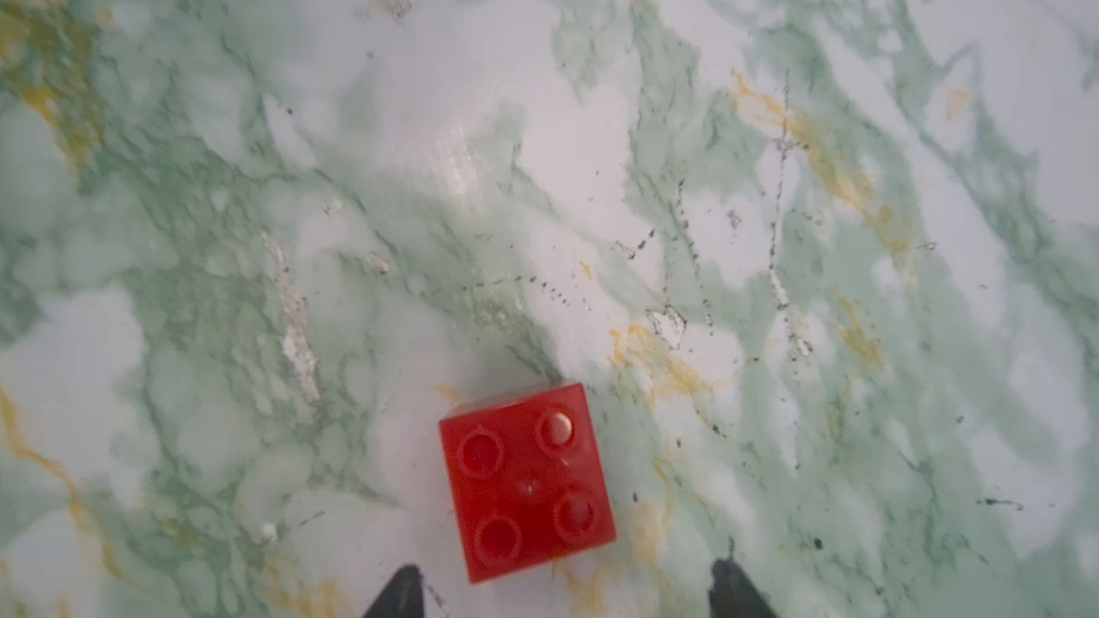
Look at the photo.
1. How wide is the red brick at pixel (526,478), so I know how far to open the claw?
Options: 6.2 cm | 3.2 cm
3.2 cm
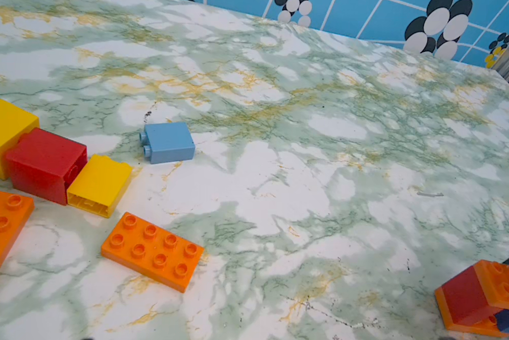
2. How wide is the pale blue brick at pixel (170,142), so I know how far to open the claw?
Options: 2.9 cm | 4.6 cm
4.6 cm
